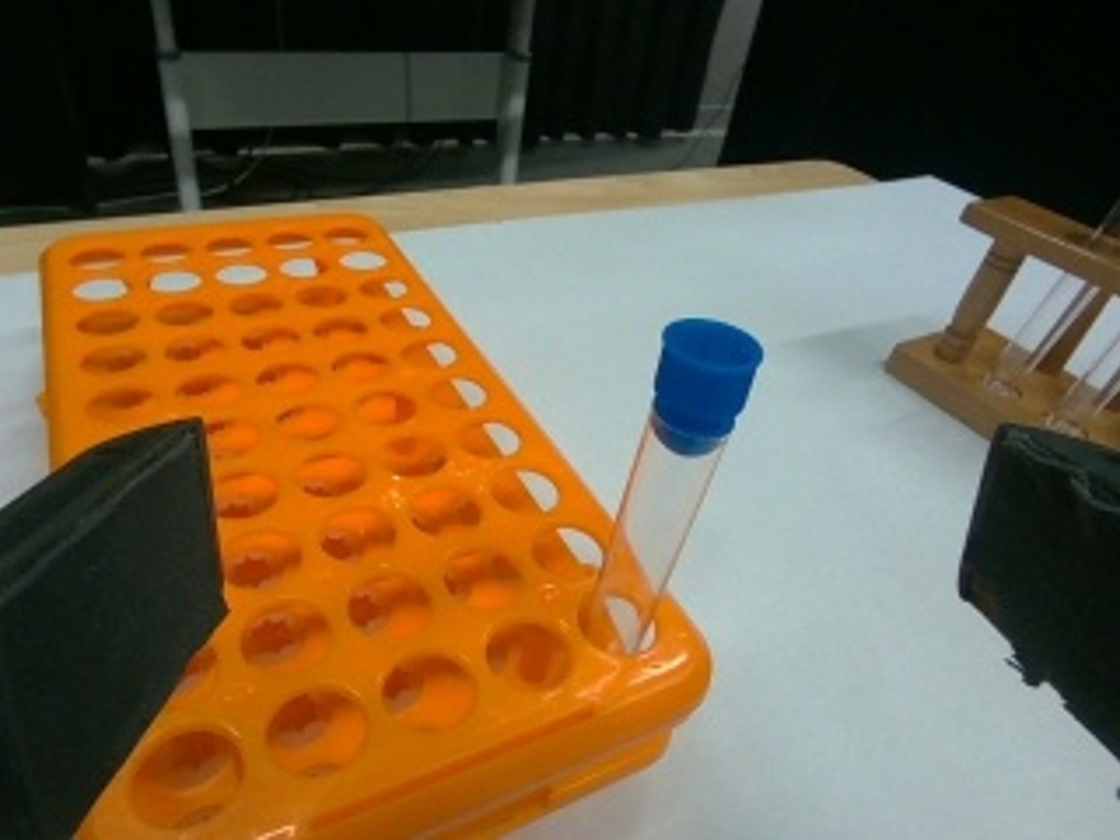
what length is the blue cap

About 2.2 cm.

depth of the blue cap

Roughly 12.0 cm from the viewpoint.

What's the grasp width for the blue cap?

Maybe 1.5 cm.

